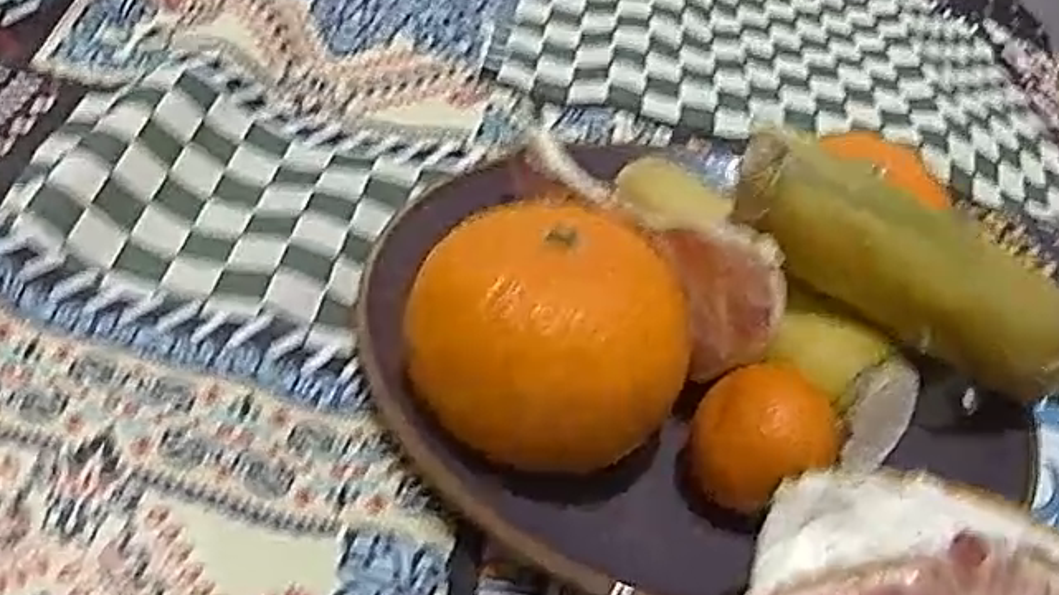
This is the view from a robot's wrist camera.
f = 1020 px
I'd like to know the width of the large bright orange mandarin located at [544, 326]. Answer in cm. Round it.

Just about 6 centimetres.

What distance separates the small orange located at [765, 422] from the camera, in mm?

That's 224 millimetres.

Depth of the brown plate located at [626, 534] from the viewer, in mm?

It's about 229 millimetres away.

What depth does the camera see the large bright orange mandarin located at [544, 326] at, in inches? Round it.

Somewhere near 8 inches.

